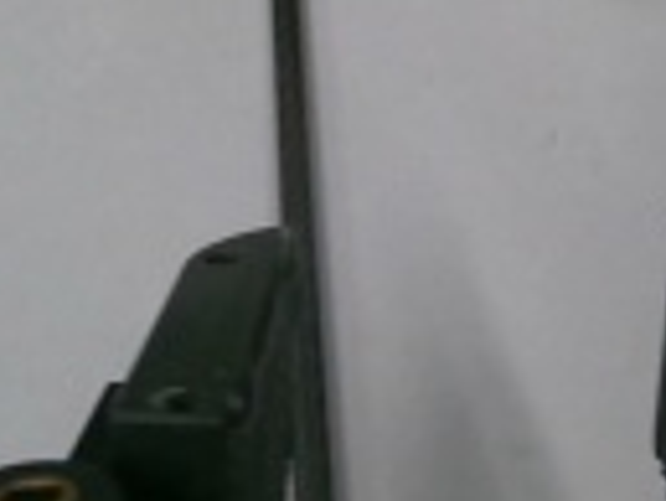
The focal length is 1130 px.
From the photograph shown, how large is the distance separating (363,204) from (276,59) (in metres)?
0.031

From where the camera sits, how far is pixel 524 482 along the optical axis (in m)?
0.144

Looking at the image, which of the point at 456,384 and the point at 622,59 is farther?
the point at 622,59

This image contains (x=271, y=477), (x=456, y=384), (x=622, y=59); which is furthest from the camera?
(x=622, y=59)

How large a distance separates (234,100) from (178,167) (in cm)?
1.4

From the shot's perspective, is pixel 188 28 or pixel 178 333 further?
pixel 188 28

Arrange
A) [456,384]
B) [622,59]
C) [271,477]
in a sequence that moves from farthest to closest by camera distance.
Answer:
[622,59] → [456,384] → [271,477]

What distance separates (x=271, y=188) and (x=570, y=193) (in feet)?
0.145

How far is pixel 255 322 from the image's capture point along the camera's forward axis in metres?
0.087

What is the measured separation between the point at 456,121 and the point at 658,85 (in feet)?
0.102

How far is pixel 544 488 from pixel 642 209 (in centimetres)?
4.3

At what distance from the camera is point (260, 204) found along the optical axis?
0.168 meters

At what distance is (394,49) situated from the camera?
0.178 metres

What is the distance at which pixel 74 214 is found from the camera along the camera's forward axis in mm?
171

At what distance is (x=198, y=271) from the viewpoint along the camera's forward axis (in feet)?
0.319

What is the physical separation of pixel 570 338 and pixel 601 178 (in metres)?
0.026

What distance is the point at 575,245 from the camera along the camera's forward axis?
159 mm

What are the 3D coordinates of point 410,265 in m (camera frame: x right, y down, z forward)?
(0.011, 0.002, 0.160)

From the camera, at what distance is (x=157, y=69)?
18.2 centimetres

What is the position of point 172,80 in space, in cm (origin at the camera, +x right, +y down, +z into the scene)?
(-2.5, -2.7, 18.1)

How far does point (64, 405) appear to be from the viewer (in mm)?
157

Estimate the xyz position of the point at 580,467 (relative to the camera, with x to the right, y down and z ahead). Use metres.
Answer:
(0.032, 0.028, 0.144)
